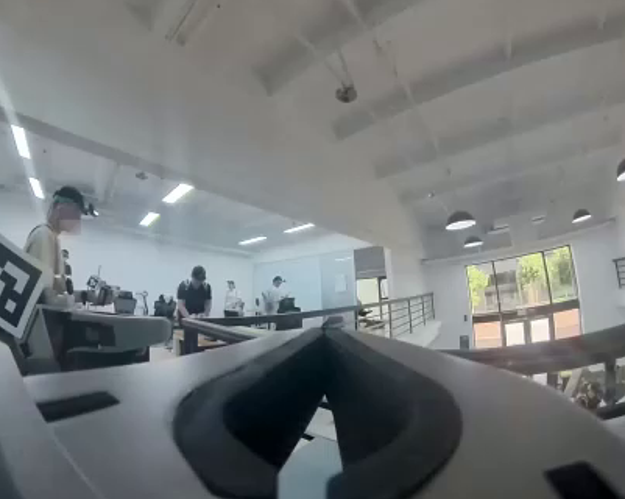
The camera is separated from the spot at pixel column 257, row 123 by 7.7 feet.
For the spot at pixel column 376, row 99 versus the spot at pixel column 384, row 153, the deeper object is the spot at pixel column 384, row 153.
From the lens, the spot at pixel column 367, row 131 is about 11.1 feet away.
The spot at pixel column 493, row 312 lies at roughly 17.7 feet from the camera.
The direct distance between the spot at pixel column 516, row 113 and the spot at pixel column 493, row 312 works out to 16.7 feet.
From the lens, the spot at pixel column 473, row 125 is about 9.9 feet away.
